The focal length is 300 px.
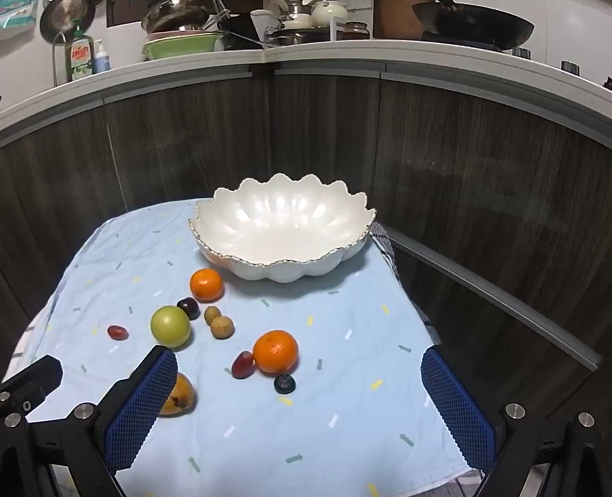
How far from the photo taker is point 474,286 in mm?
496

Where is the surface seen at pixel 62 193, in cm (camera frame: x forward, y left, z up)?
(50.9, 55.8, 13.4)

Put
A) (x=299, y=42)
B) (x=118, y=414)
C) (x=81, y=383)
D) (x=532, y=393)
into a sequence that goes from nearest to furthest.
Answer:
(x=118, y=414) → (x=81, y=383) → (x=532, y=393) → (x=299, y=42)

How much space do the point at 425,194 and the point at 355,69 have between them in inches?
11.33

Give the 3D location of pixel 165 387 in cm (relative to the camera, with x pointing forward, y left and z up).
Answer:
(9.1, 5.1, -5.0)

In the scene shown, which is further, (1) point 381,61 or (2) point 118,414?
(1) point 381,61

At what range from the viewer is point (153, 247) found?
0.481 m

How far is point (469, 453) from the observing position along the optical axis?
62 mm

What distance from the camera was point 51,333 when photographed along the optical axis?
0.297m

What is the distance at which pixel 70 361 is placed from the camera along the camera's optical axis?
10.63 inches

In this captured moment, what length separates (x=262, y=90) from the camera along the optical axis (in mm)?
747

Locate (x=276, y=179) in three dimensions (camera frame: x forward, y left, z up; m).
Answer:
(0.565, 0.057, 0.134)

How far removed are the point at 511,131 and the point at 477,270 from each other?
258mm

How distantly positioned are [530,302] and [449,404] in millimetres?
479

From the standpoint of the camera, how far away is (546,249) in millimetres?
358

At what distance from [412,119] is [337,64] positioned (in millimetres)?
212

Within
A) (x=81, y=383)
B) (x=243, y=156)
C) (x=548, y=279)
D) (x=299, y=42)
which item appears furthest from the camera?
(x=299, y=42)

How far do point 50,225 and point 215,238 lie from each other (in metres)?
0.461

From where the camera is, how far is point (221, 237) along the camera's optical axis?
0.479 meters

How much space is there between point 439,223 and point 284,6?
1171 mm

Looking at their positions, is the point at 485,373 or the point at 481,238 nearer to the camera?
the point at 481,238

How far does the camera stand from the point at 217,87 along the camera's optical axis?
2.164 ft

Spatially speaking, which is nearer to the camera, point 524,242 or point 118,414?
point 118,414
